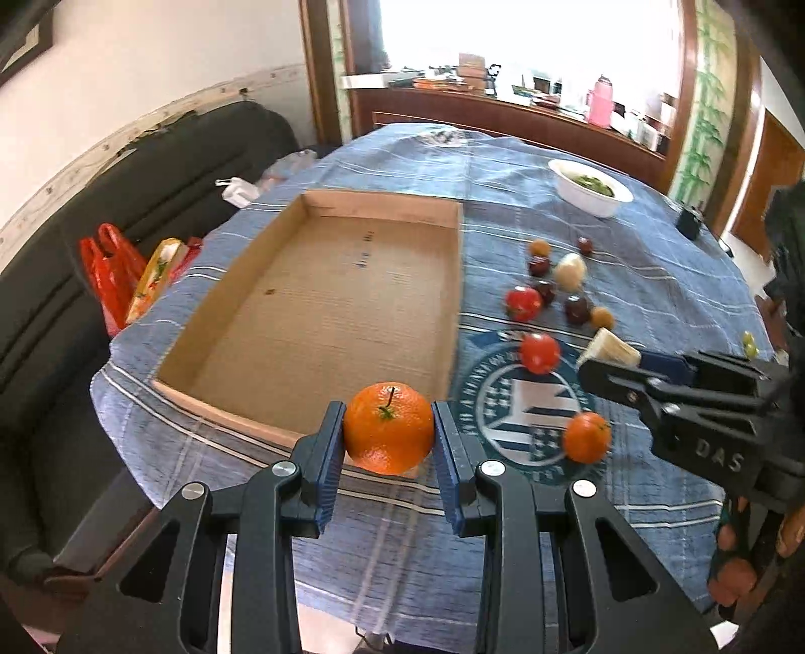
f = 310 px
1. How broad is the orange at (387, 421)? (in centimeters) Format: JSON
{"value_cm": 3.1}
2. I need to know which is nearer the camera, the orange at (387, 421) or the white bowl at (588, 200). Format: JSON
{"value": "orange"}
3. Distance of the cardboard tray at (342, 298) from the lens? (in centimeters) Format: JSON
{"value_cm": 28.3}
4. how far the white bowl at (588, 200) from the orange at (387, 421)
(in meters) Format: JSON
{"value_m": 0.461}
